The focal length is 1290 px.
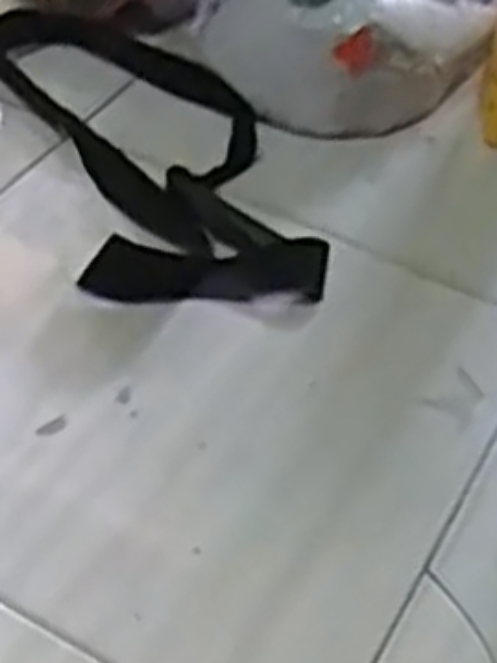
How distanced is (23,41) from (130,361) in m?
0.334

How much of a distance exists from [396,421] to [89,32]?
1.380 ft

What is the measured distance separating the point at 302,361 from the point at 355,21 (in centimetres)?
27.9

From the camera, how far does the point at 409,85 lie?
1008 millimetres

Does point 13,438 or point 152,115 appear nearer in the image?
point 13,438

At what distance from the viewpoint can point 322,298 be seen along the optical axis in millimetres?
880

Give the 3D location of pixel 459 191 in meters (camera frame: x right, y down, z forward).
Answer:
(0.156, -0.105, 0.979)

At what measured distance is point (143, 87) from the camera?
101.6 cm

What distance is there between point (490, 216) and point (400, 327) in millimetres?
143

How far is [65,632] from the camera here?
2.223 feet

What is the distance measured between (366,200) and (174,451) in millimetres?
279

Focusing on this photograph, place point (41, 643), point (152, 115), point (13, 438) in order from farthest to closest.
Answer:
point (152, 115), point (13, 438), point (41, 643)

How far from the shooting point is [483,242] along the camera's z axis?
944 millimetres

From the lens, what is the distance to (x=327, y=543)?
0.749 metres

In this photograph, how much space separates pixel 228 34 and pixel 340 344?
28.9 cm

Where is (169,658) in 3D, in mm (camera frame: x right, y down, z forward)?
(-42, 170, 682)

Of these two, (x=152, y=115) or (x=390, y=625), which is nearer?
(x=390, y=625)

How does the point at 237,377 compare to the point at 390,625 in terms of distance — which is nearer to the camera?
the point at 390,625

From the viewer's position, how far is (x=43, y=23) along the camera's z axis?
1012 millimetres

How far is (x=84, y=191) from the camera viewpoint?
0.915 meters

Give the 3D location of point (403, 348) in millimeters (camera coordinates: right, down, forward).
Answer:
(101, 10, 862)

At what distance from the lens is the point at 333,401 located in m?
0.825

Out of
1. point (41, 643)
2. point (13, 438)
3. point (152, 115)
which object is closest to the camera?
point (41, 643)
